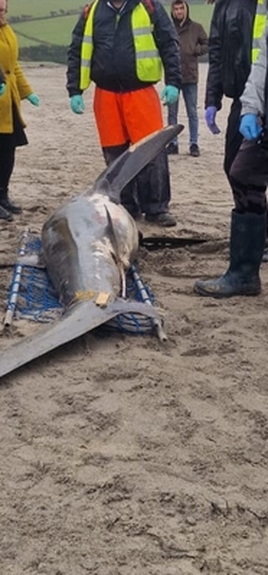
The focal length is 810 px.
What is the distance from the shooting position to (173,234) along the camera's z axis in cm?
716

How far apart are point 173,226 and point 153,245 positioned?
82cm

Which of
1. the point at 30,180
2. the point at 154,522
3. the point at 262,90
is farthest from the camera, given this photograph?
the point at 30,180

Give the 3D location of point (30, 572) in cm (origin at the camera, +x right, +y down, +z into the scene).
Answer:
(-32, 88, 264)

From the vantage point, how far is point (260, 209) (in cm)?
540

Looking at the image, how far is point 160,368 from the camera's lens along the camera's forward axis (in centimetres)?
409

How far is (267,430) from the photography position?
11.6 ft

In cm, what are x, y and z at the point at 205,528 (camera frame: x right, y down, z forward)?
(24, 80, 287)

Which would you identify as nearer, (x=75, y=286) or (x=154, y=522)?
(x=154, y=522)

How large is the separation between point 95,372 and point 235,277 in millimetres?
1757

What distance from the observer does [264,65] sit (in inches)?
192

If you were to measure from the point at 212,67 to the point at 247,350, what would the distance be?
3058mm

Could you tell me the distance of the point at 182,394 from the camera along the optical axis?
384cm

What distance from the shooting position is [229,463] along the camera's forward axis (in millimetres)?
3292

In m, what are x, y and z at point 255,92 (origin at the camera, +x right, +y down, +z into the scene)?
(0.76, -1.21, 4.93)

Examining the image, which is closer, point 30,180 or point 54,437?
point 54,437

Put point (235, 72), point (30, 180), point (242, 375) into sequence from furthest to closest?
1. point (30, 180)
2. point (235, 72)
3. point (242, 375)

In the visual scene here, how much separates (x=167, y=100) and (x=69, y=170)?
3.19 m

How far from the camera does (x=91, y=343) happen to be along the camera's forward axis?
4377mm

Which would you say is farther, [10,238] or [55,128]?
[55,128]

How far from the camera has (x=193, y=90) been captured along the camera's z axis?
12035 millimetres

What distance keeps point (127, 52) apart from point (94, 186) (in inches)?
55.3

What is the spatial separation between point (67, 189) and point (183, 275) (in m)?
3.75
